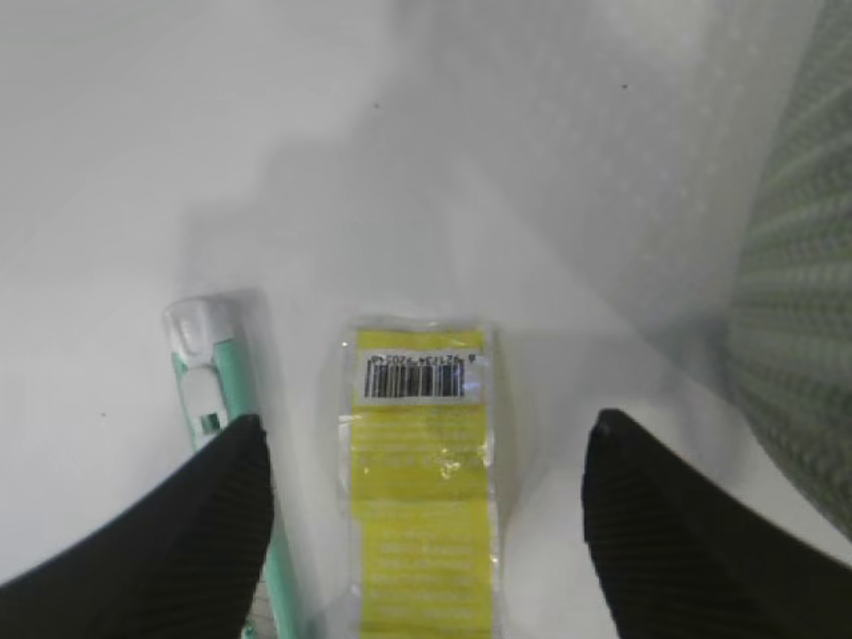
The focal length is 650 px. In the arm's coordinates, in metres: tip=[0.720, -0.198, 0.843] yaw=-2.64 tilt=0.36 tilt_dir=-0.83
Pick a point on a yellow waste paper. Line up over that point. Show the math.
Yellow waste paper: at (420, 494)
Where the gripper would land: (433, 385)
Error right in the picture ≈ -0.004 m
Error up in the picture ≈ -0.025 m
Picture right, in the arm's axes = (cos(yaw), sin(yaw)) = (cos(-2.64), sin(-2.64)) = (-0.877, -0.481)
Picture up, in the arm's axes = (-sin(yaw), cos(yaw)) = (0.481, -0.877)
Move = error right × picture right + error up × picture up = -0.004 × (-0.877, -0.481) + (-0.025) × (0.481, -0.877) = (-0.009, 0.024) m
Target = tip + move = (0.720, -0.198) + (-0.009, 0.024) = (0.711, -0.174) m
Distance to move = √((-0.009)² + 0.024²) = 0.026 m
Lined up before moving (within 0.02 m)? 0.026 ≥ 0.02, so no
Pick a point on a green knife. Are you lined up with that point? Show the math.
Green knife: at (214, 386)
Where the gripper would land: (433, 385)
Error right in the picture ≈ -0.055 m
Error up in the picture ≈ 0.000 m
Picture right, in the arm's axes = (cos(yaw), sin(yaw)) = (cos(-2.64), sin(-2.64)) = (-0.877, -0.481)
Picture up, in the arm's axes = (-sin(yaw), cos(yaw)) = (0.481, -0.877)
Move = error right × picture right + error up × picture up = -0.055 × (-0.877, -0.481) + 0.000 × (0.481, -0.877) = (0.048, 0.026) m
Target = tip + move = (0.720, -0.198) + (0.048, 0.026) = (0.768, -0.172) m
Distance to move = √(0.048² + 0.026²) = 0.055 m
Lined up (within 0.02 m)? 0.055 ≥ 0.02, so no
